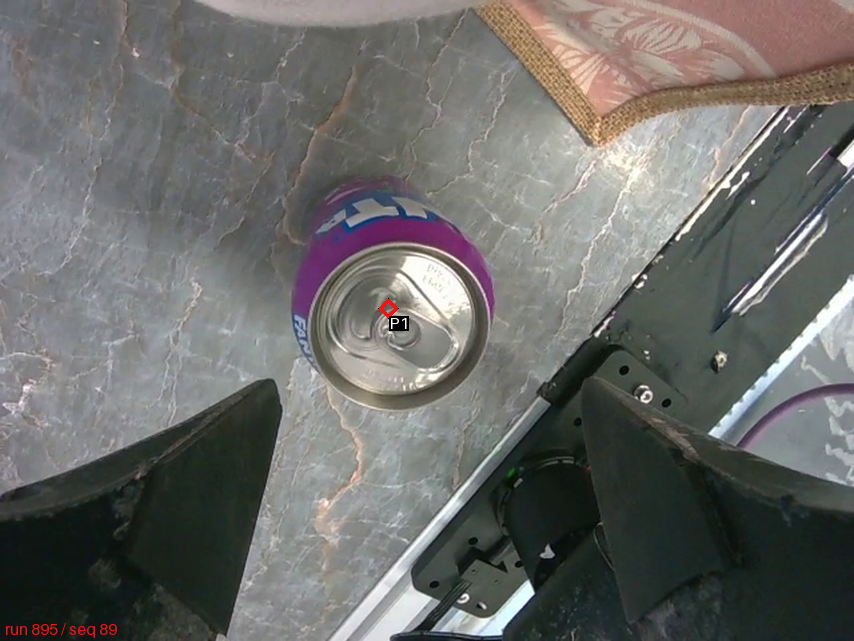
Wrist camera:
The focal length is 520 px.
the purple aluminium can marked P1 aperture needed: 64 mm.
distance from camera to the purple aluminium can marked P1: 149 mm.
